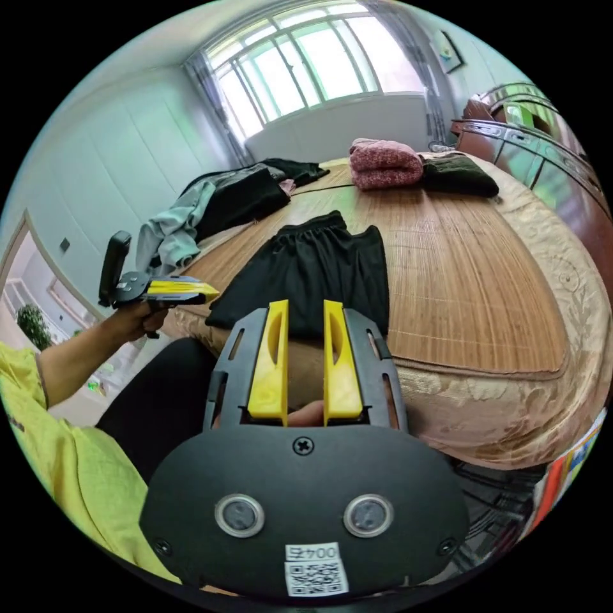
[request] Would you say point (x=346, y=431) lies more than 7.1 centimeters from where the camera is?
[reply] No.
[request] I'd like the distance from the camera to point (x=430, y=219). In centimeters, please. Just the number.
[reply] 46.7
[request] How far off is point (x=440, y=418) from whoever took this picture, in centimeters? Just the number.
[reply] 20.1
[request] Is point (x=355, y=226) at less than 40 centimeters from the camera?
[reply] No.
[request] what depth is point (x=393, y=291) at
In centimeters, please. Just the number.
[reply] 34.0
